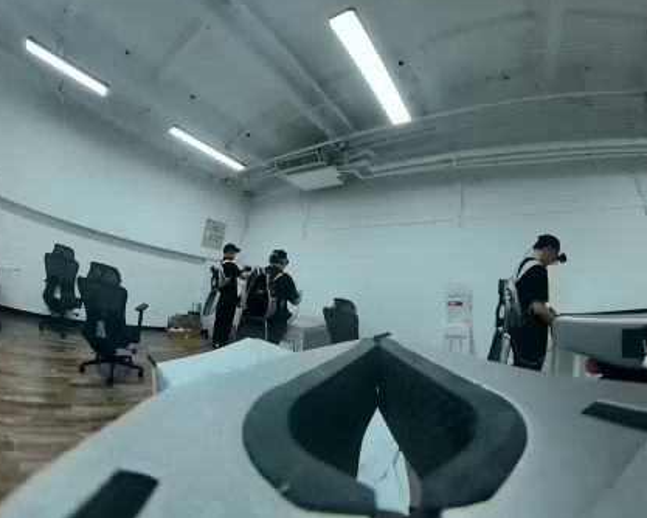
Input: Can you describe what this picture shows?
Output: Three people in dark clothes and caps, wearing packs on their backs, stand in a white-walled room with black office chairs and a wooden floor, seen past a dark gripper in the foreground.
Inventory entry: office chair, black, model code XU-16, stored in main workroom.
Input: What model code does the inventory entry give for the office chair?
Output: The inventory entry gives the model code XU-16.
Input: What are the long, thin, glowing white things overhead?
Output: Ceiling lights
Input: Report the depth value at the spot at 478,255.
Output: The spot at 478,255 lies at roughly 8 feet from the camera.
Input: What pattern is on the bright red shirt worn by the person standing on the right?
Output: The shirt on the person at the right is black, not bright red.
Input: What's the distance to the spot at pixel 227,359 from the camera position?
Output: The distance from the camera to the spot at pixel 227,359 is 4 feet.
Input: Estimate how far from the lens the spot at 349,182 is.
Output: The depth at the spot at 349,182 is 12 feet.
